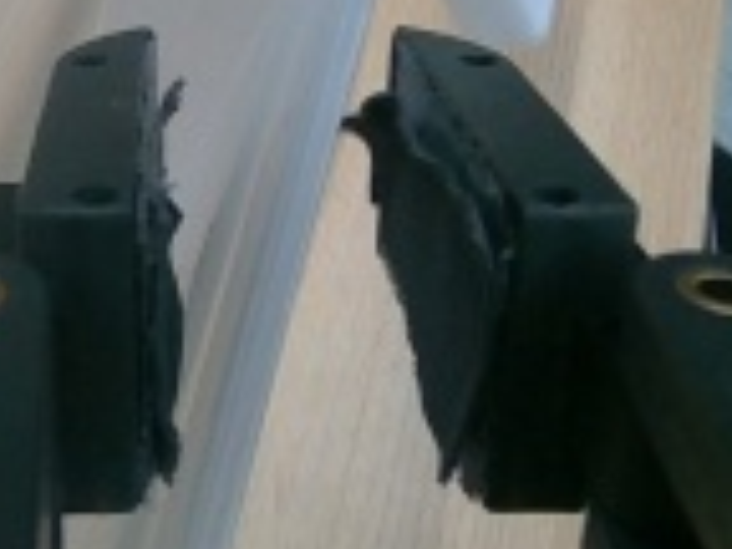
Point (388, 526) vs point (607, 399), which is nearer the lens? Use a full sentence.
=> Of point (388, 526) and point (607, 399), the lower depth value goes to point (607, 399).
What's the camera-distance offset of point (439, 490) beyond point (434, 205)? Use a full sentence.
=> The range offset of point (439, 490) beyond point (434, 205) is 9.8 centimeters.
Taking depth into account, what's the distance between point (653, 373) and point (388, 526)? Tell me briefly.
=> Straight-line distance, point (653, 373) to point (388, 526): 12.0 centimeters.
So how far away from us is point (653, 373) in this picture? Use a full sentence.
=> The distance between the lens and point (653, 373) is 7.4 centimeters.
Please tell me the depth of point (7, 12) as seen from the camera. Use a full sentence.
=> From the viewpoint of this photo, point (7, 12) is 19.1 centimeters away.
